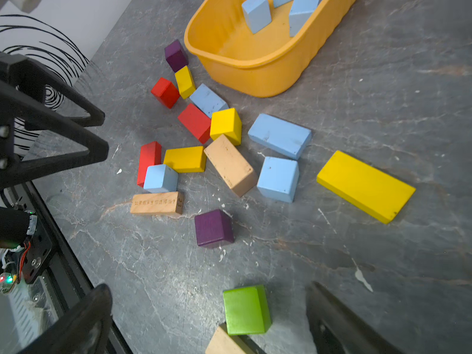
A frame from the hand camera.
Input: Excluding the object nearer the left edge of the view, which one remains, the purple cube @ column 213, row 223 or the yellow brick @ column 380, row 194?
[A] the yellow brick
[B] the purple cube
Output: A
Input: If I tell you to grab whichever is farther right in the image, which do you take, the purple cube @ column 213, row 223 or the yellow brick @ column 380, row 194?
[A] the purple cube
[B] the yellow brick
Output: B
Input: If each object's y is its pixel distance from the top edge of the image, which is nearer zero, the green block @ column 248, row 320 or the yellow brick @ column 380, row 194?
[A] the yellow brick
[B] the green block
Output: A
Input: If objects in the photo were listed from top to bottom, which of the yellow brick @ column 380, row 194 or the green block @ column 248, row 320 would come earlier?
[A] the green block
[B] the yellow brick
Output: B
